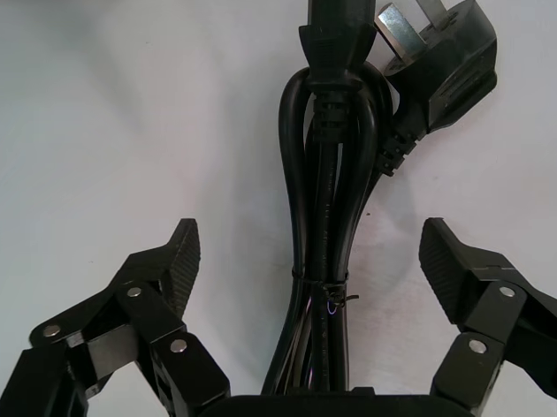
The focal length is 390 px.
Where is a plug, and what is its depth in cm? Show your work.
Pixel: (439, 72)
Edges: (391, 84), (496, 83)
Size in pixels = √((496 - 391)² + (84 - 83)²) = 105 px
True size ≈ 3.5 cm
Distance from the camera = focal length · true size / size in pixels = 390 · 3.5 / 105 = 13.0 cm
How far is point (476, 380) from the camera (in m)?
0.076
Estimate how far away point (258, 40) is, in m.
0.167
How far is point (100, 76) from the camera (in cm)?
18.9
